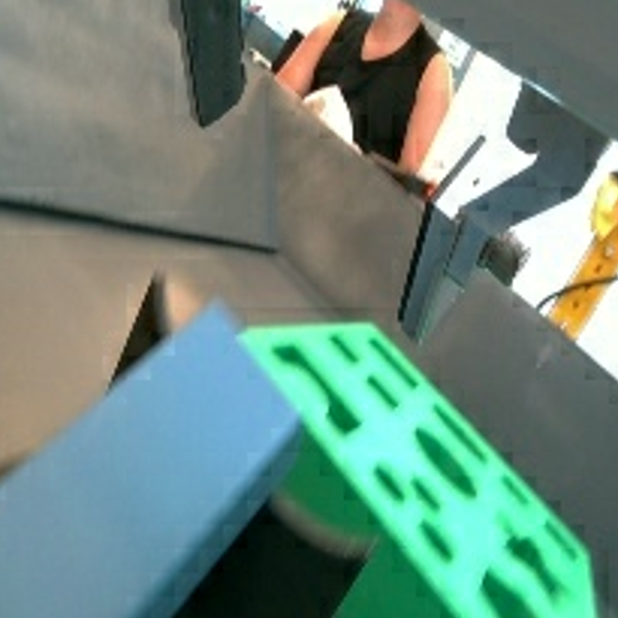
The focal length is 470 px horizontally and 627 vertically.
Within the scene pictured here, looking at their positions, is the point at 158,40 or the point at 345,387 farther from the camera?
the point at 158,40

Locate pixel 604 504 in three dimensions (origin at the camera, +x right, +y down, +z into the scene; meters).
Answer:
(0.303, 0.150, 0.500)

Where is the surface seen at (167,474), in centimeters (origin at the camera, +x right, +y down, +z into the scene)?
(-4.3, 3.7, 14.0)

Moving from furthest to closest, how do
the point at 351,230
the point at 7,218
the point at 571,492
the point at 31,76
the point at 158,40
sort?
the point at 351,230 → the point at 571,492 → the point at 158,40 → the point at 31,76 → the point at 7,218

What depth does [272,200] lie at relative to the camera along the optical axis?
0.649 meters

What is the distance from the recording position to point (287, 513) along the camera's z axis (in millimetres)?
173

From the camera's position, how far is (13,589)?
118 millimetres

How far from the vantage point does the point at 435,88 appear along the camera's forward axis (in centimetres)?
126.6

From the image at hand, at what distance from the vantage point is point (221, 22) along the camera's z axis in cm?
13.9

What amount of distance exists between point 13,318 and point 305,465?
17.0 cm

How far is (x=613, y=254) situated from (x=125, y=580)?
1.957 feet

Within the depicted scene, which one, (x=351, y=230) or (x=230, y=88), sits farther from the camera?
(x=351, y=230)

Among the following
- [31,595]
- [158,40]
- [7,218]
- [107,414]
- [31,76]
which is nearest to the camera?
[31,595]

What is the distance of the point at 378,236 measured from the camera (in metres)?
0.606

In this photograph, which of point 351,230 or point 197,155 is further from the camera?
point 351,230

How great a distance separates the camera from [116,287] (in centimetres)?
33.3

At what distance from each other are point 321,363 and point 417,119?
106.4 cm

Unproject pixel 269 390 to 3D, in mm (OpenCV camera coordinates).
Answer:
(-13, 21, 161)

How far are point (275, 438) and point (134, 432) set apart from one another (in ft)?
0.146

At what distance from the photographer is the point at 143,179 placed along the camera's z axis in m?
0.427

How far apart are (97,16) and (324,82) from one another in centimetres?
106.5

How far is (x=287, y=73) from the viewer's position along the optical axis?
57.11 inches

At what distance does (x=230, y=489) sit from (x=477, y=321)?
47.1cm
